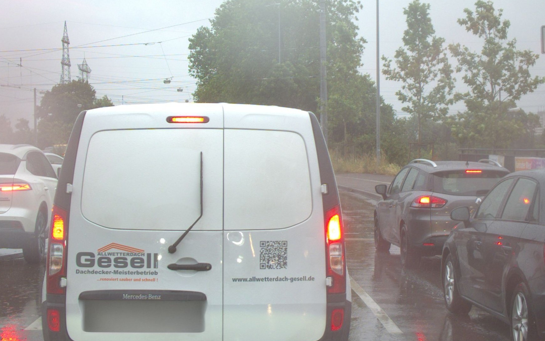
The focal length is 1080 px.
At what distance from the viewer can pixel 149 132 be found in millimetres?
5823

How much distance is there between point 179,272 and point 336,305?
2.84 ft

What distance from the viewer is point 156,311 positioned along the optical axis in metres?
5.76

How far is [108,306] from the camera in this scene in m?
5.73

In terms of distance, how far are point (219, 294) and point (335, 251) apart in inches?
26.3

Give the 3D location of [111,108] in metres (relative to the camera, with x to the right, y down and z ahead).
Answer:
(-0.87, -0.33, 5.77)

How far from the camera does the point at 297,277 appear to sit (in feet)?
19.0

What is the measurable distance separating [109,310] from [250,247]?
2.71ft

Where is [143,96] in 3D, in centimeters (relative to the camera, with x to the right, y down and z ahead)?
(-69, -39, 577)

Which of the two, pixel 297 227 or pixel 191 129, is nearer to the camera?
pixel 297 227

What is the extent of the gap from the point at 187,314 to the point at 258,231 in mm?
578

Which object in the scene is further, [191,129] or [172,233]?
[191,129]

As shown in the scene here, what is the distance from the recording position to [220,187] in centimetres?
577

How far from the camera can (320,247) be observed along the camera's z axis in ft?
19.2

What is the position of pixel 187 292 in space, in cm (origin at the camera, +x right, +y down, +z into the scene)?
(-46, 64, 574)

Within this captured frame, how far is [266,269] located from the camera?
5.76 meters

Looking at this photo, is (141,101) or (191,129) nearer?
(141,101)

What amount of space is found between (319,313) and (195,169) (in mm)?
1024

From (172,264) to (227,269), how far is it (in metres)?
0.30

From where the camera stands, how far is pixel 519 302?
7947 millimetres

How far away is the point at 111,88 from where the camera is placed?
5.79 metres
